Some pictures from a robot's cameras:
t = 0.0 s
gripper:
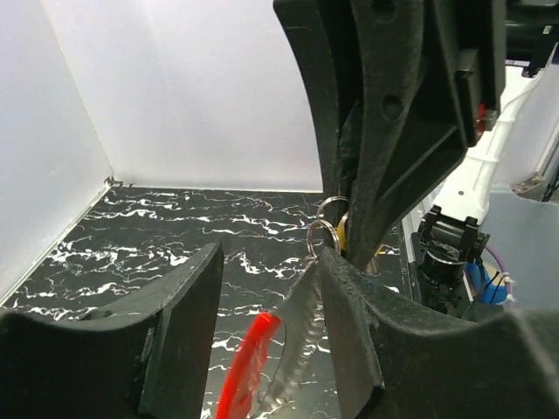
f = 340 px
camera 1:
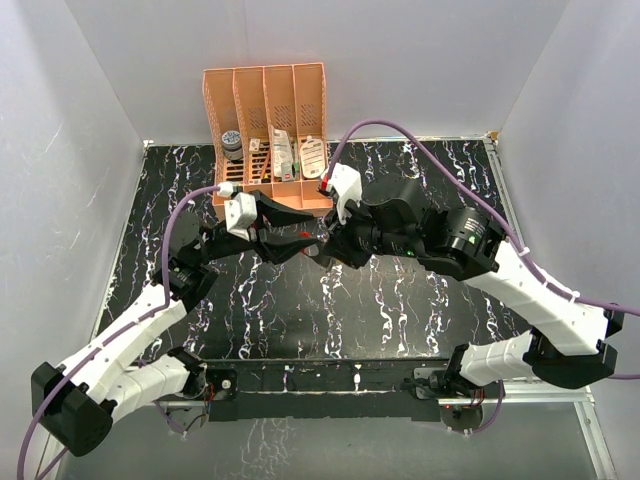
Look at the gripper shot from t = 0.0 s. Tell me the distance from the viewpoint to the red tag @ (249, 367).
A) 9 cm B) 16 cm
B
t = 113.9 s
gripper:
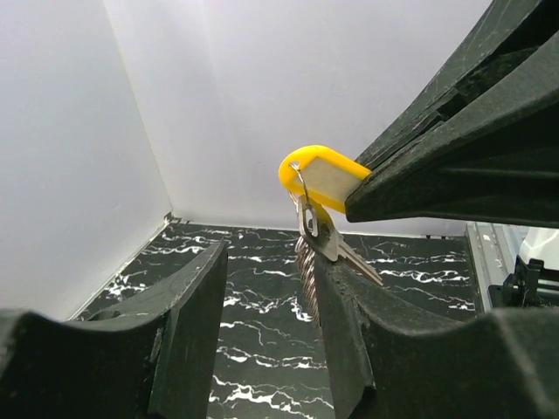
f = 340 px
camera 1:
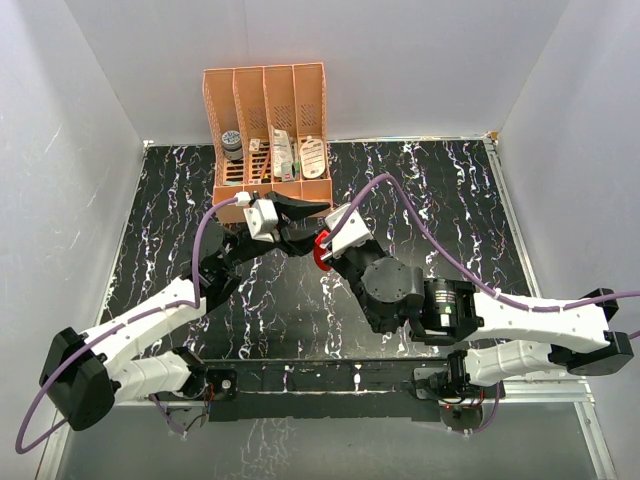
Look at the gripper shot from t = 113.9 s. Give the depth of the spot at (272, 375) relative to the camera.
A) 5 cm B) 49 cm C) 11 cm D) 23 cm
B
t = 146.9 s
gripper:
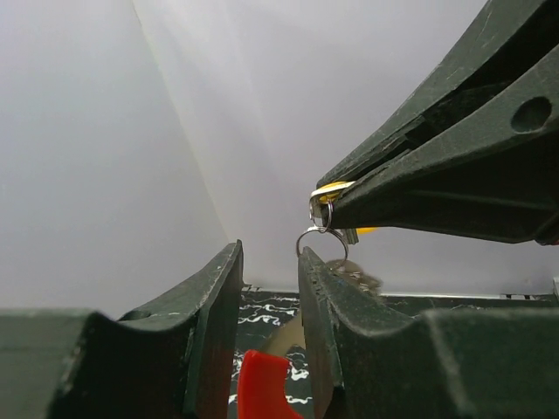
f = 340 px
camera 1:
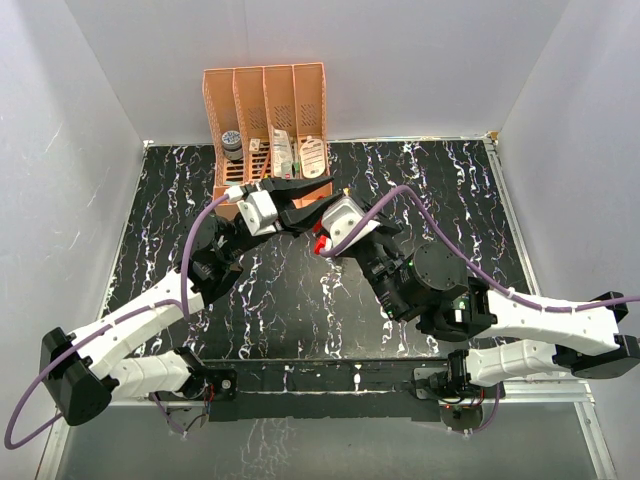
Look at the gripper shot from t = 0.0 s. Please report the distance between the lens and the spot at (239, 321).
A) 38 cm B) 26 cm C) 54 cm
C
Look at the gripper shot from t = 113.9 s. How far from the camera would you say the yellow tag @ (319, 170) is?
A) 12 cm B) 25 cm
A
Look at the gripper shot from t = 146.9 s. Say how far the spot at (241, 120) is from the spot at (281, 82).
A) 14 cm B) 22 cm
A
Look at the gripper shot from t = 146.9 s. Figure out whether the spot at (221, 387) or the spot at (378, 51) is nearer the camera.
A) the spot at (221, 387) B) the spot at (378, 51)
A
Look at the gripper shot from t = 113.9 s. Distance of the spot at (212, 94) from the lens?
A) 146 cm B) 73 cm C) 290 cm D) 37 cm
B
